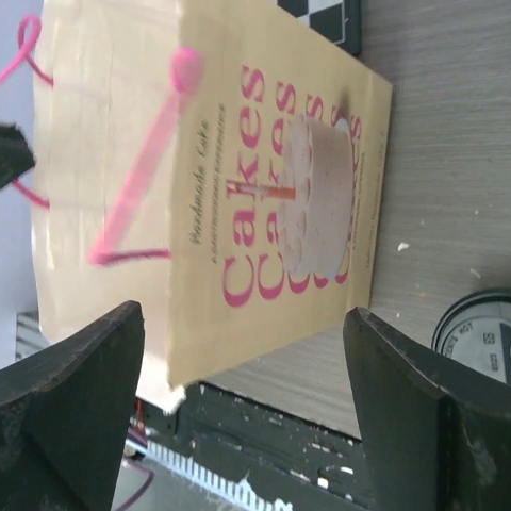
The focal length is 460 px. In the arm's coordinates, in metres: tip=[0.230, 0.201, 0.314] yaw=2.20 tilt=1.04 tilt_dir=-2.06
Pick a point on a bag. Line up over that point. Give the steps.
Bag: pixel (218, 101)
Going straight down, the gripper lands at: (459, 286)
Gap right in the image ≈ -0.062 m
Gap up in the image ≈ 0.101 m
Image right, in the arm's axes = (cos(yaw), sin(yaw)) = (cos(2.20), sin(2.20)) = (-0.589, 0.808)
Image up, in the arm's axes = (-sin(yaw), cos(yaw)) = (-0.808, -0.589)
Move = gap right · image right + gap up · image up = -0.062 · (-0.589, 0.808) + 0.101 · (-0.808, -0.589) = (-0.045, -0.110) m
New position = tip + move = (0.230, 0.201) + (-0.045, -0.110) = (0.185, 0.091) m
Length of the move = √((-0.045)² + (-0.110)²) = 0.119 m
Lined up to begin with (within 0.02 m)? 0.119 ≥ 0.02, so no
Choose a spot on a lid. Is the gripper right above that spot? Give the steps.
Lid: pixel (507, 332)
Going straight down, the gripper lands at: (459, 286)
Gap right in the image ≈ 0.050 m
Gap up in the image ≈ -0.024 m
Image right, in the arm's axes = (cos(yaw), sin(yaw)) = (cos(2.20), sin(2.20)) = (-0.589, 0.808)
Image up, in the arm's axes = (-sin(yaw), cos(yaw)) = (-0.808, -0.589)
Move = gap right · image right + gap up · image up = 0.050 · (-0.589, 0.808) + (-0.024) · (-0.808, -0.589) = (-0.010, 0.055) m
New position = tip + move = (0.230, 0.201) + (-0.010, 0.055) = (0.220, 0.256) m
Length of the move = √((-0.010)² + 0.055²) = 0.056 m
Lined up (within 0.02 m)? 0.056 ≥ 0.02, so no
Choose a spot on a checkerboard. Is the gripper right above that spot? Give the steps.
Checkerboard: pixel (343, 23)
Going straight down, the gripper lands at: (459, 286)
Gap right in the image ≈ -0.092 m
Gap up in the image ≈ 0.243 m
Image right, in the arm's axes = (cos(yaw), sin(yaw)) = (cos(2.20), sin(2.20)) = (-0.589, 0.808)
Image up, in the arm's axes = (-sin(yaw), cos(yaw)) = (-0.808, -0.589)
Move = gap right · image right + gap up · image up = -0.092 · (-0.589, 0.808) + 0.243 · (-0.808, -0.589) = (-0.142, -0.217) m
New position = tip + move = (0.230, 0.201) + (-0.142, -0.217) = (0.088, -0.016) m
Length of the move = √((-0.142)² + (-0.217)²) = 0.259 m
Lined up (within 0.02 m)? 0.259 ≥ 0.02, so no
